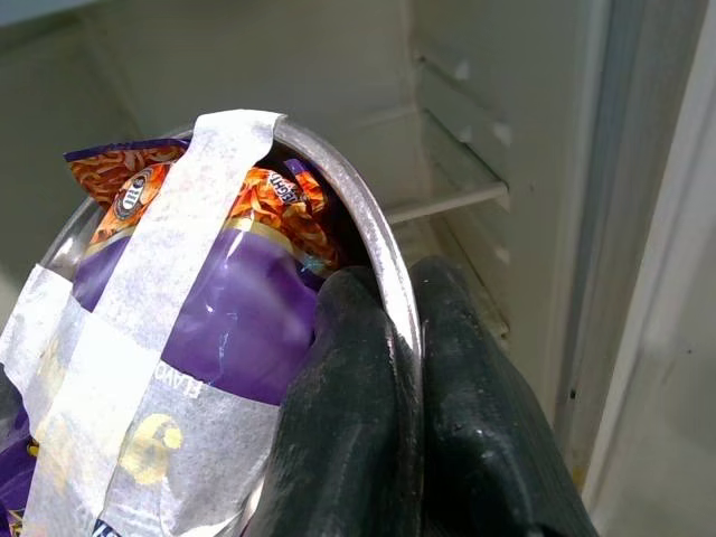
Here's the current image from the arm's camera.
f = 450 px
From the viewpoint of this photo, the point at (652, 216) is 20.5 cm away.
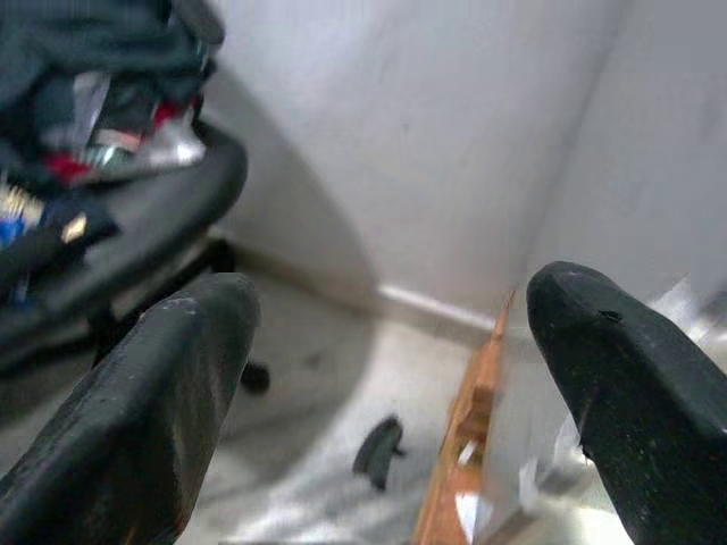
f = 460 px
From the viewpoint of this photo, the point at (385, 374) is 90.8 cm away.
